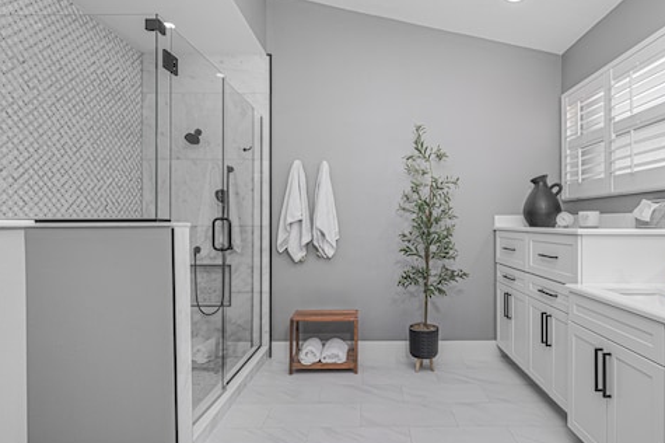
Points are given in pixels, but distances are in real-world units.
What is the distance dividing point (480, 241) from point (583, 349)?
1.77m

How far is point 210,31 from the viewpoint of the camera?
137 inches

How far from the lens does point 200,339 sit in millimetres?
2457

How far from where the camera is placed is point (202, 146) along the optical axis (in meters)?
2.60

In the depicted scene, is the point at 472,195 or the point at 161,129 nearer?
the point at 161,129

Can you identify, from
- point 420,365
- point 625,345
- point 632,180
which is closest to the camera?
point 625,345

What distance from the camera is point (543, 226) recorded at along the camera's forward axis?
10.7ft

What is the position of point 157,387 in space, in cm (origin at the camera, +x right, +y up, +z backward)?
(-72, -69, -196)

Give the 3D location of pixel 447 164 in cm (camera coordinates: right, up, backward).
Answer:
(95, 46, -380)

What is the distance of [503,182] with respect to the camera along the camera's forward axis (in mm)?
3769

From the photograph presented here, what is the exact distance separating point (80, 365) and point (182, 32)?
247cm

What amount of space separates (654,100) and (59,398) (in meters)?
3.35

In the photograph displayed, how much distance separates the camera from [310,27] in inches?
153

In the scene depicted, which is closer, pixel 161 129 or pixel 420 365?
pixel 161 129

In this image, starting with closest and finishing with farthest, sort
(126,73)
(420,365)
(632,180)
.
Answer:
(126,73) < (632,180) < (420,365)

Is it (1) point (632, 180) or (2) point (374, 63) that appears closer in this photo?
(1) point (632, 180)

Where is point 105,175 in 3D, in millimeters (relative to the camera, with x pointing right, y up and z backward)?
(-977, 193, -2114)

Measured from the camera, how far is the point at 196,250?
2.43m

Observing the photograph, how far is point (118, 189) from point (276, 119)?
199cm

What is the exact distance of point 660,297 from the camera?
1.94 metres

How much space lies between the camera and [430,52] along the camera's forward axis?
12.6ft

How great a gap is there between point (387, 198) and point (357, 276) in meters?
0.69

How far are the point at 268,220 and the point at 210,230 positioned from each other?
1145 mm
